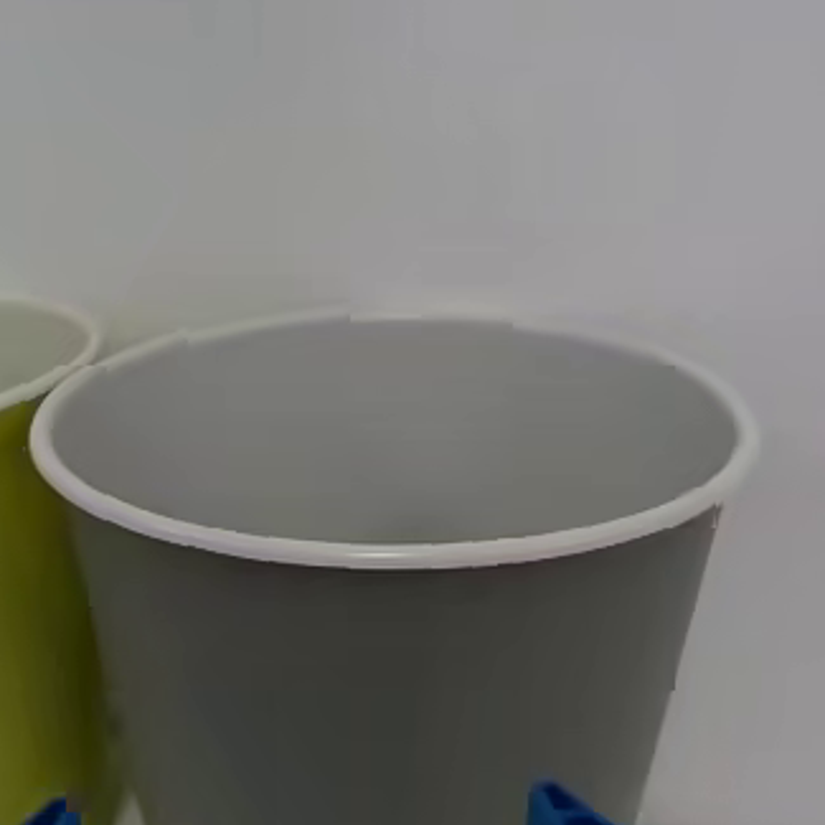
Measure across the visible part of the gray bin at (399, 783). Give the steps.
True size: about 16.8 cm
Edge pixels: (96, 614), (643, 786)
Apparent size = sqrt((643 - 96)^2 + (786 - 614)^2) = 573 px
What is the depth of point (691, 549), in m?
0.24
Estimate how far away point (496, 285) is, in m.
0.37
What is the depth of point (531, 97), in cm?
33.8
